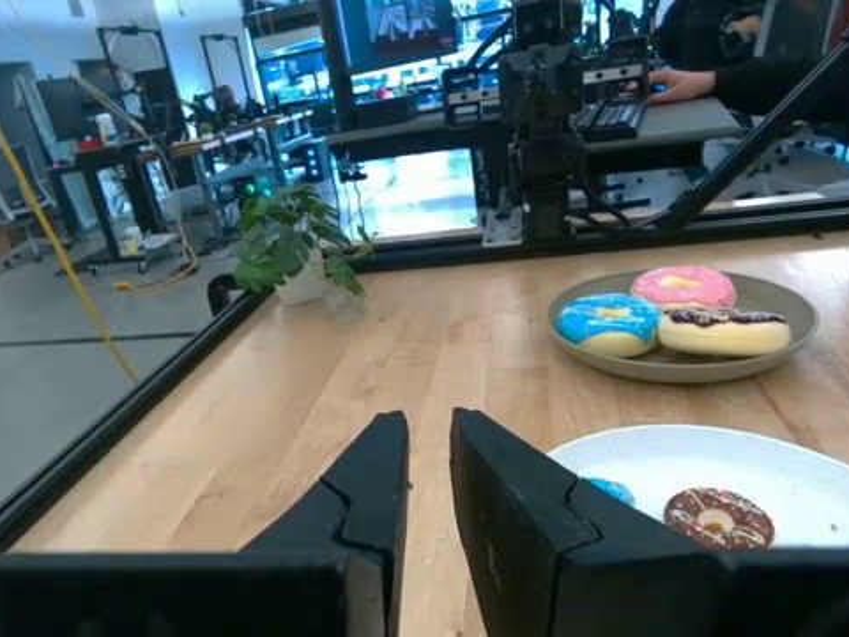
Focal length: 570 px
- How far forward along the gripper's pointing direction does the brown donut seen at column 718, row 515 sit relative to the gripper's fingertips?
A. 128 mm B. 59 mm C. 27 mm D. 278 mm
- A
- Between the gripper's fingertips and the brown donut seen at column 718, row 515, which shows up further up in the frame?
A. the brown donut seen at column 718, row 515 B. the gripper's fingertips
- B
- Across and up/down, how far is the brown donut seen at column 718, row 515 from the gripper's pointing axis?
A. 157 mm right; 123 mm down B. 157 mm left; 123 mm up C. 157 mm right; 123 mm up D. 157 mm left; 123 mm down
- A
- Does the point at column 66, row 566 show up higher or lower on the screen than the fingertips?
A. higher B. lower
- B
